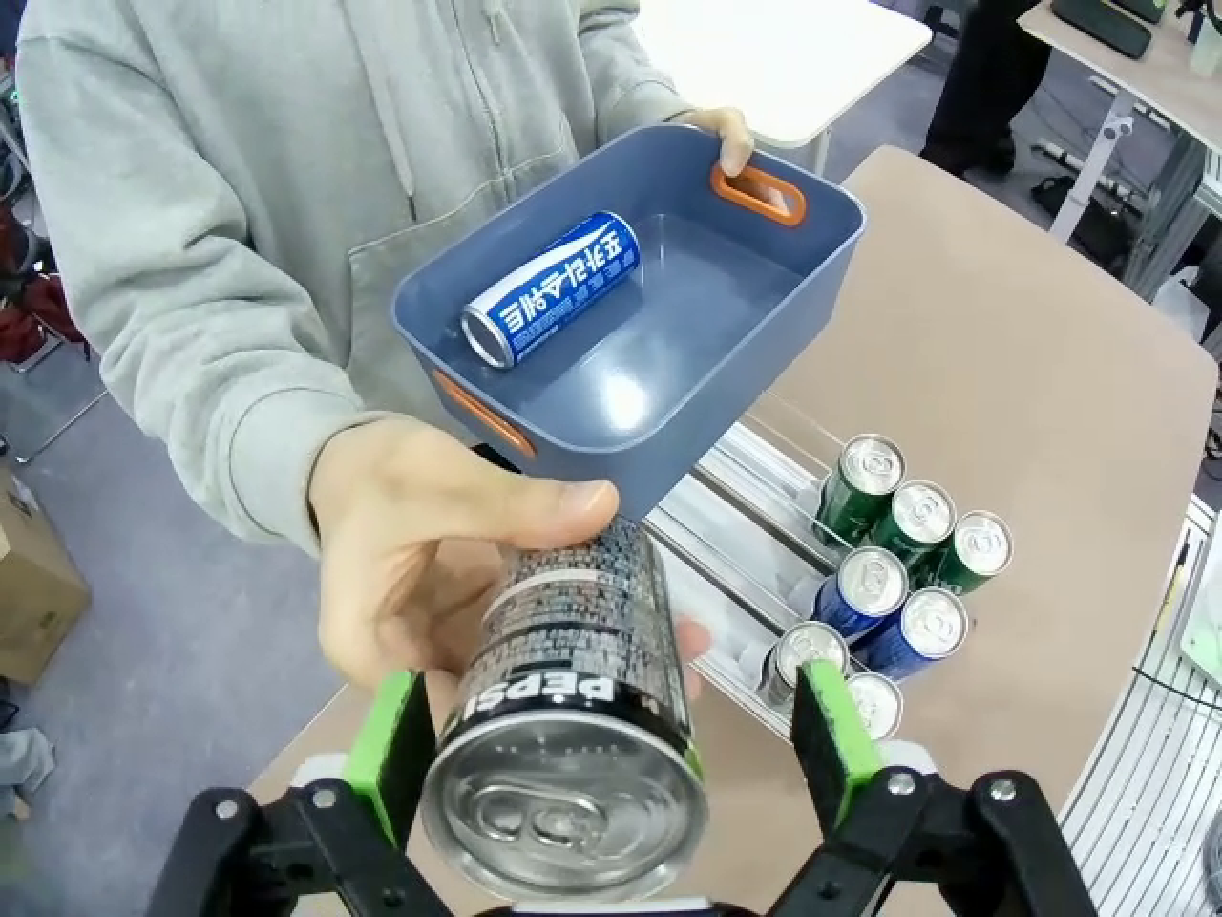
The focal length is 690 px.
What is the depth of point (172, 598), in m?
1.555
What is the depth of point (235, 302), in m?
0.342
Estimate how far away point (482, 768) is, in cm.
11.3
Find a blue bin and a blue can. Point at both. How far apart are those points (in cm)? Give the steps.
Blue bin: pixel (642, 383), depth ≈ 45.4 cm
Blue can: pixel (592, 258), depth ≈ 45.2 cm
Gap in the image plane ≈ 9.1 cm
Depth gap = 45.4 - 45.2 = 0.2 cm
Distance = sqrt(gap in the image plane^2 + depth gap^2) = sqrt(9.1^2 + 0.2^2) = 9.1 cm
